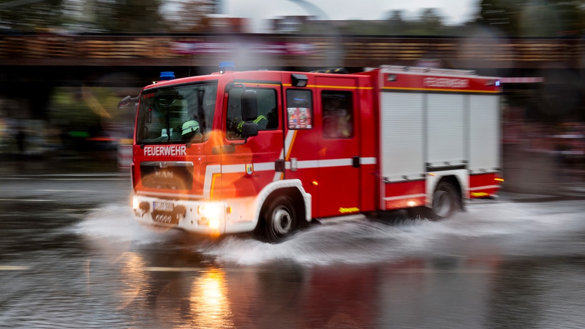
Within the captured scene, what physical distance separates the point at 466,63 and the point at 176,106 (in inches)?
961

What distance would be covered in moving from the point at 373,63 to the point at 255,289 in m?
25.0

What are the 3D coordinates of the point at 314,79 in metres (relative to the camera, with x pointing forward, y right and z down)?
(8.38, 0.33, -1.23)

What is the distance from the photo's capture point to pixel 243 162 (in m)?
7.52

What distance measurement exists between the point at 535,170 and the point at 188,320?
1818 cm

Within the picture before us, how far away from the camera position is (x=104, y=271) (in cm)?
660

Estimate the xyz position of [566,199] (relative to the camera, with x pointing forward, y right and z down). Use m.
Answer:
(13.54, 6.41, 0.83)

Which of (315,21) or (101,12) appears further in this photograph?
(101,12)

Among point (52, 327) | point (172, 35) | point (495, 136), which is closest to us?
point (52, 327)

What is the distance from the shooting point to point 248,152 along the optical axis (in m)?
7.58

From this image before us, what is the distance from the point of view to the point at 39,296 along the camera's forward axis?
5.55m

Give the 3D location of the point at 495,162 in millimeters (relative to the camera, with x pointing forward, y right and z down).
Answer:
(11250, 3942, -48)

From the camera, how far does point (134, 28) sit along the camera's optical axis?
55.2 meters

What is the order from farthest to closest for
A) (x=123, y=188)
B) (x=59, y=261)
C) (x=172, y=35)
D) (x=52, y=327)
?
1. (x=172, y=35)
2. (x=123, y=188)
3. (x=59, y=261)
4. (x=52, y=327)

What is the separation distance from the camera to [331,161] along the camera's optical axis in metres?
8.52

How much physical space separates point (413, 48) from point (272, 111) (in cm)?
2295

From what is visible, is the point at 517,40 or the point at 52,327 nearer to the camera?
the point at 52,327

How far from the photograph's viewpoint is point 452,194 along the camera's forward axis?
10.6 meters

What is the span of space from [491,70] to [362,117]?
77.5 ft

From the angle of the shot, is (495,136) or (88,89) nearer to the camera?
(495,136)

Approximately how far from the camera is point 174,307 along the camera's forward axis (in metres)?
5.24

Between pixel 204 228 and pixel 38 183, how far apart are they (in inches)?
445

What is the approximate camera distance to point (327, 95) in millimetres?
8539
